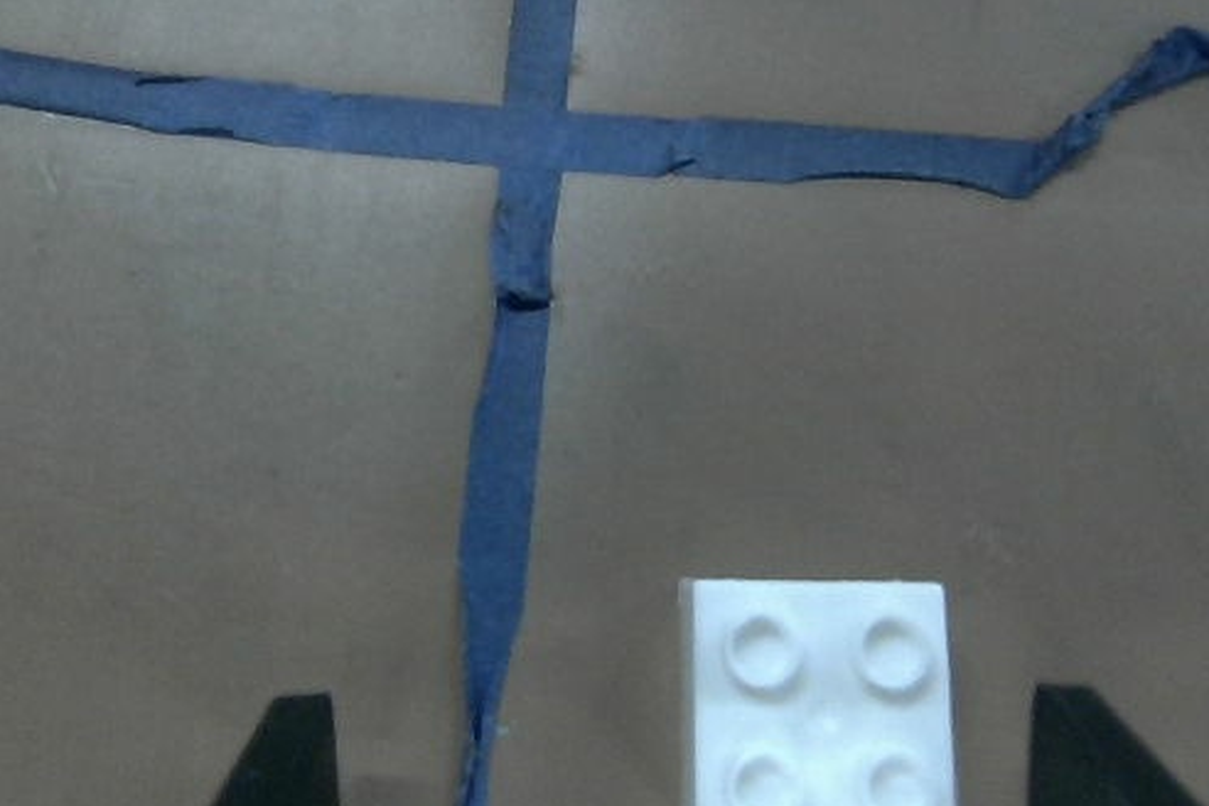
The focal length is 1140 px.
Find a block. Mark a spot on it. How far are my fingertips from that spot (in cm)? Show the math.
Where the fingertips would meet: at (678, 726), depth ≈ 16.0 cm
Block: at (819, 711), depth ≈ 14.3 cm
Ahead = object depth − fingertip depth = 14.3 − 16.0 = -1.7 cm
Right of the fingertips ≈ 1.6 cm
Down from the fingertips ≈ -0.8 cm
Straight-line distance = √(ahead² + right² + down²) = √((-1.7)² + 1.6² + (-0.8)²) = 2.5 cm
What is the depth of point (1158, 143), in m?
0.181
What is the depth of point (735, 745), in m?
0.142
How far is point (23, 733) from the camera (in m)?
0.160
